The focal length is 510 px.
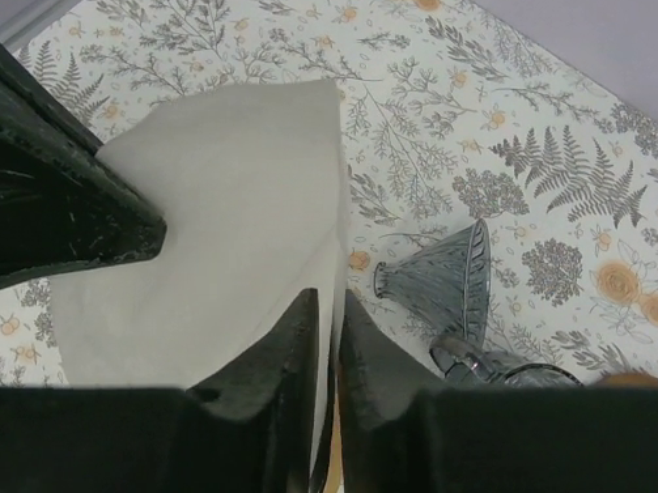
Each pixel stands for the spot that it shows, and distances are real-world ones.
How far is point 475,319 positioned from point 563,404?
1.360 feet

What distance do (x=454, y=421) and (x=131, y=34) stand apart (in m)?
0.580

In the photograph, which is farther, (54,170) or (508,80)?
(508,80)

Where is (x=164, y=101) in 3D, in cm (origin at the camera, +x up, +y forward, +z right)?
(14.3, 49.9, -16.2)

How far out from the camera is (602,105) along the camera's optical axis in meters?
0.525

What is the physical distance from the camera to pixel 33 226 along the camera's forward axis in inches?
4.04

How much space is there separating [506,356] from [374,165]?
209mm

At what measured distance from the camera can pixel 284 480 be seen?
0.263ft

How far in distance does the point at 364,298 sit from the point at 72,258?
0.350 m

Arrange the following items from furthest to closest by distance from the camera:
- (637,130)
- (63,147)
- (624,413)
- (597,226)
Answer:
(637,130) > (597,226) > (63,147) > (624,413)

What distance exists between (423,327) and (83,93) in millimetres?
395

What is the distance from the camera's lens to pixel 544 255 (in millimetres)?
470

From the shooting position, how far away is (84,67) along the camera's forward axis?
0.507m

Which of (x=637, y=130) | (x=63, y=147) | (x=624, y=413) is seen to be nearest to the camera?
(x=624, y=413)

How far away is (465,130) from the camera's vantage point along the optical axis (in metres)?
0.507

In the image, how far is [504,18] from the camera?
55.1 cm

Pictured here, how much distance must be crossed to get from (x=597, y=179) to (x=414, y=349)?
0.252m

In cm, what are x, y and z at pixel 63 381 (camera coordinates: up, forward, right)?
(-10.9, 41.3, -21.5)

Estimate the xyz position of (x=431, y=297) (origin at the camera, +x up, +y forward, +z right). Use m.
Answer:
(-0.038, 0.388, 0.077)

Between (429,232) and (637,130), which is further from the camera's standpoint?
(637,130)

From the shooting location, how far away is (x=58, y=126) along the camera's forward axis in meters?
0.100

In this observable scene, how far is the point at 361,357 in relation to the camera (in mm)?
94

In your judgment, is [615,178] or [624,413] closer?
[624,413]
